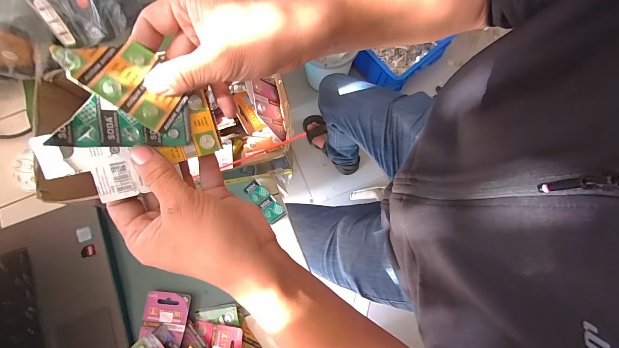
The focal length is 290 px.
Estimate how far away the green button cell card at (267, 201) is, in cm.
35.1
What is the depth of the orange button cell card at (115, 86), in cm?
20.3
